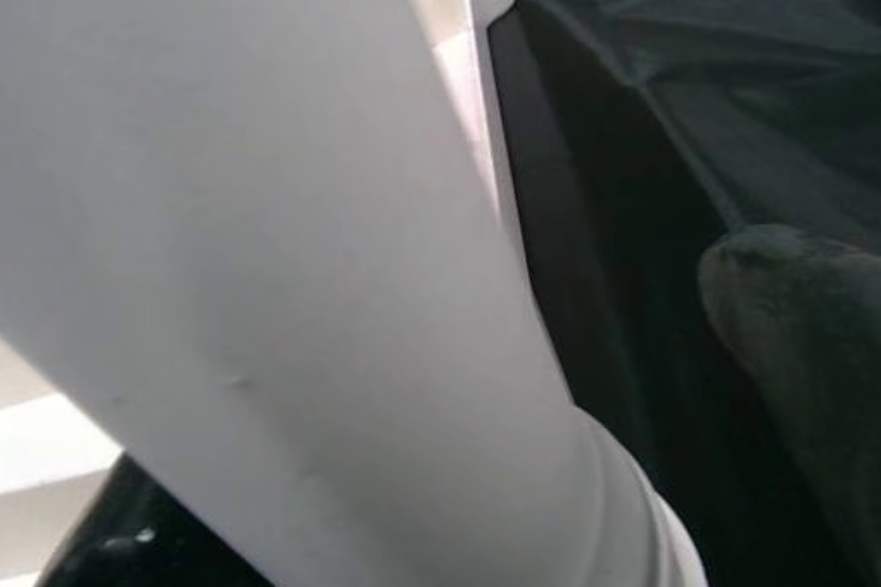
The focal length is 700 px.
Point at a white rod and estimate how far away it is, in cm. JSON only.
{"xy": [185, 163], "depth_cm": 5.0}
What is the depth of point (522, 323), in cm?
7.1
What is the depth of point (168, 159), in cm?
4.9
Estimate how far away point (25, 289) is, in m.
0.06
